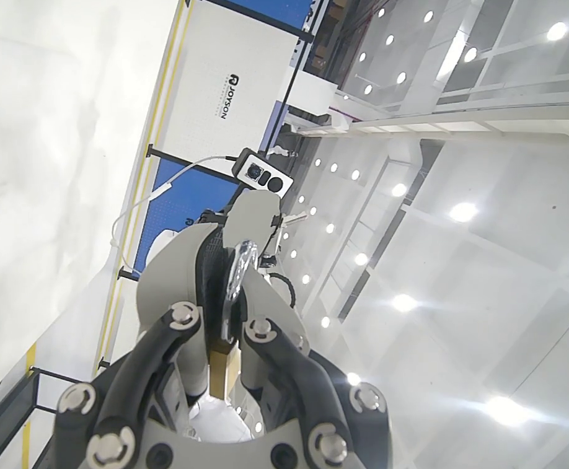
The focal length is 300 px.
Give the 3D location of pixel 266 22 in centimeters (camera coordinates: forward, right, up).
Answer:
(275.9, -16.3, 192.4)

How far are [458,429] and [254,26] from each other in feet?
17.784

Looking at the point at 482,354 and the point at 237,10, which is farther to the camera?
the point at 482,354

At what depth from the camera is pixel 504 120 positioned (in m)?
4.213

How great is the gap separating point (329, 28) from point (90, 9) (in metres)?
8.408

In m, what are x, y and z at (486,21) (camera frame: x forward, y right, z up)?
(4.752, 2.944, 3.100)

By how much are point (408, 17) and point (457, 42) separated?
1.558 m

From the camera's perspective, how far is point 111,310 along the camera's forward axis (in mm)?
3442

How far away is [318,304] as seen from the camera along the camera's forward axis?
22.191ft

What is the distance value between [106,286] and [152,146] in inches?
63.17

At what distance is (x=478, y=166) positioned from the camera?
471.1cm

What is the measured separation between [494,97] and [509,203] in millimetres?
1489

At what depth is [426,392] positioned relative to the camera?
459.8cm

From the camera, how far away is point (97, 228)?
0.467 meters

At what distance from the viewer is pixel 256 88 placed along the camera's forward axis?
294.7 cm

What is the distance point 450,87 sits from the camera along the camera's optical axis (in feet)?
16.713

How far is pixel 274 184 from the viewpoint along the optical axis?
1.151 ft

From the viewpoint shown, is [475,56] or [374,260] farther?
[374,260]

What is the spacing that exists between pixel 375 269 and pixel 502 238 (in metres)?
1.984

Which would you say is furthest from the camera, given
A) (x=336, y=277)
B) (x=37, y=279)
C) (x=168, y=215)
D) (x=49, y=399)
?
(x=336, y=277)

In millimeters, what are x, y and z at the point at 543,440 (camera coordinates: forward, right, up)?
(3386, 2899, -2282)

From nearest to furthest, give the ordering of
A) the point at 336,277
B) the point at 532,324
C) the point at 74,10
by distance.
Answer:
1. the point at 74,10
2. the point at 532,324
3. the point at 336,277
